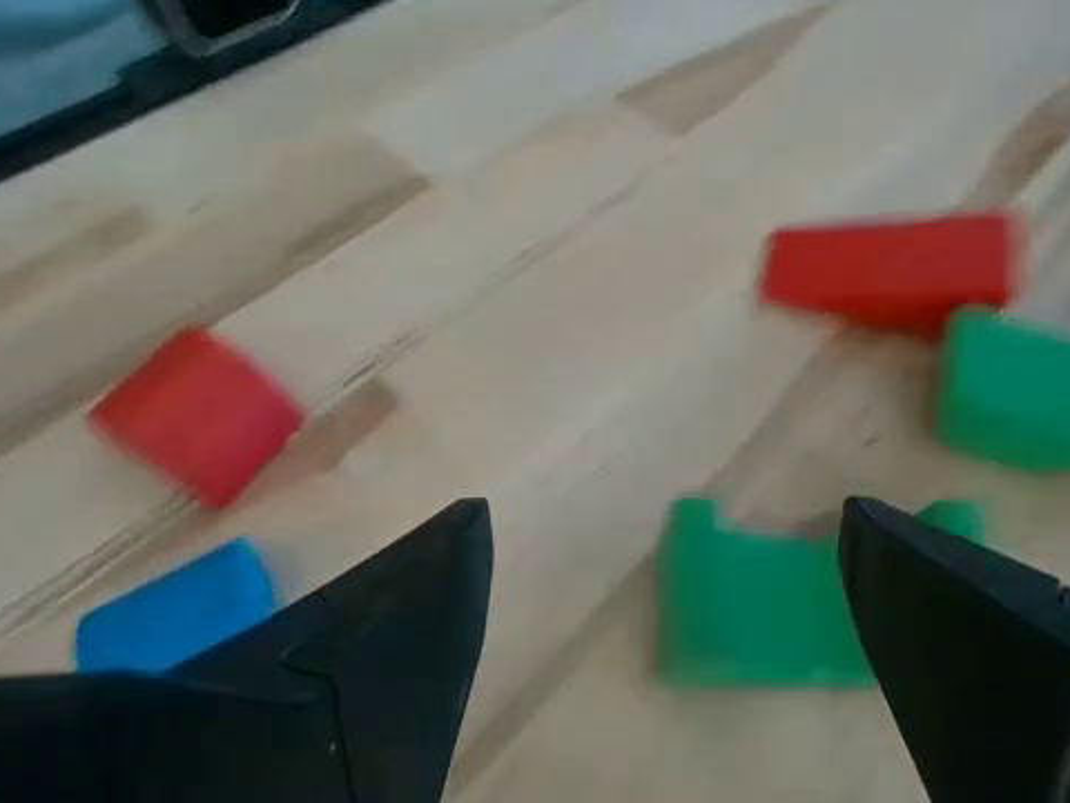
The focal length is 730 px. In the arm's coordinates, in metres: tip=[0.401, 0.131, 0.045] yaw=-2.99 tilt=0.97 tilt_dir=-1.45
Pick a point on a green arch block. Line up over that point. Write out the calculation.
Green arch block: pixel (761, 603)
Spot straight below the gripper: (645, 637)
Offset right in the image ≈ 0.022 m
Offset up in the image ≈ 0.004 m
Image right, in the arm's axes = (cos(yaw), sin(yaw)) = (cos(-2.99), sin(-2.99)) = (-0.989, -0.151)
Image up, in the arm's axes = (-sin(yaw), cos(yaw)) = (0.151, -0.989)
Move = offset right * image right + offset up * image up = 0.022 * (-0.989, -0.151) + 0.004 * (0.151, -0.989) = (-0.021, -0.007) m
Target = tip + move = (0.401, 0.131) + (-0.021, -0.007) = (0.380, 0.124) m
Length of the move = sqrt((-0.021)^2 + (-0.007)^2) = 0.022 m
Lined up already (within 0.02 m)? 0.022 >= 0.02, so no
